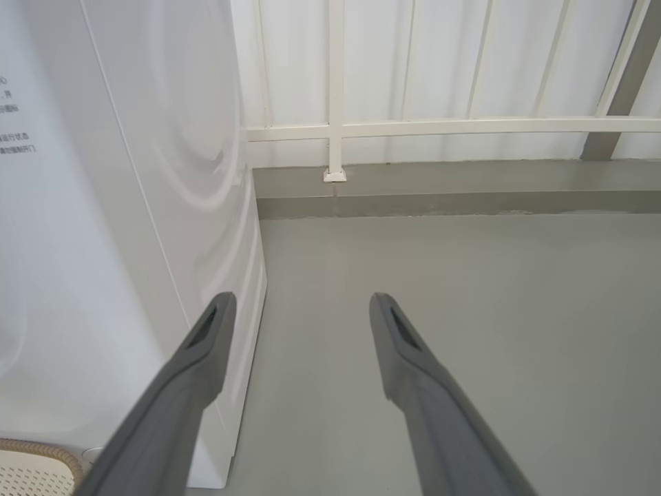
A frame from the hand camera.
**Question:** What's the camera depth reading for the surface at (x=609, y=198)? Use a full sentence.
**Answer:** The estimated depth of the surface at (x=609, y=198) from the camera is 110.3 cm.

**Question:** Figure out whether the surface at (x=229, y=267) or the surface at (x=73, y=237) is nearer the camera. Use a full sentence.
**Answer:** Between the surface at (x=73, y=237) and the surface at (x=229, y=267), the one more in the foreground is the surface at (x=73, y=237).

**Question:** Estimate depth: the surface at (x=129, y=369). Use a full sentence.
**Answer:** Looking through the camera, the surface at (x=129, y=369) is about 26.3 cm away.

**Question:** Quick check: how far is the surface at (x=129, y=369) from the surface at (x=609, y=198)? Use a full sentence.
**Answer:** The Euclidean distance from the surface at (x=129, y=369) to the surface at (x=609, y=198) measures 133.6 cm.

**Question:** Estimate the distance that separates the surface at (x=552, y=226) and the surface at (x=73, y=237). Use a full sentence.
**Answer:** As the crow flies, the surface at (x=552, y=226) to the surface at (x=73, y=237) is 118.2 cm.

